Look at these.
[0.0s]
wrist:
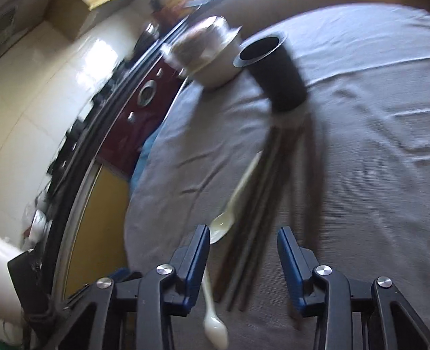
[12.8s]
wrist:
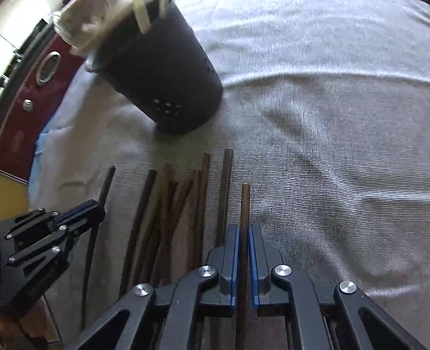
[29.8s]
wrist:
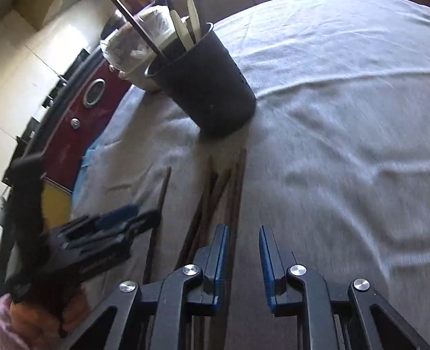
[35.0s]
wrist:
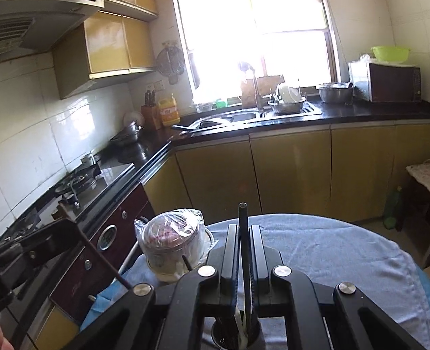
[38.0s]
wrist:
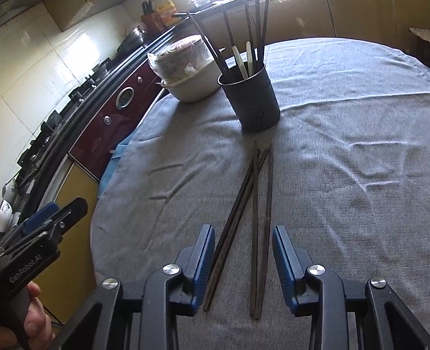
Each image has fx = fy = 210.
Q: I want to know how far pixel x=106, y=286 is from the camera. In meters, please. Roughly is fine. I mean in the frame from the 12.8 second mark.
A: 0.18 m
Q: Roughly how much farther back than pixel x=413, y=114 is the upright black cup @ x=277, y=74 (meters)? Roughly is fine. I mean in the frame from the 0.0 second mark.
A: 0.11 m
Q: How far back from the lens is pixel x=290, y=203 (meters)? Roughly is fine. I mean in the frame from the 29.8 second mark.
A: 0.15 m
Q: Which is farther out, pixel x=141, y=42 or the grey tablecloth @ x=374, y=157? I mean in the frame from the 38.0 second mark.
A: Pixel x=141, y=42
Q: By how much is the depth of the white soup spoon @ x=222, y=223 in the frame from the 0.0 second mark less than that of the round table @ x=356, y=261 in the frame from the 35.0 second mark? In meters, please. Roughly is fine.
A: 0.10 m
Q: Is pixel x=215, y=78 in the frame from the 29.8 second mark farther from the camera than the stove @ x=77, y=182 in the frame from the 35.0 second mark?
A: No
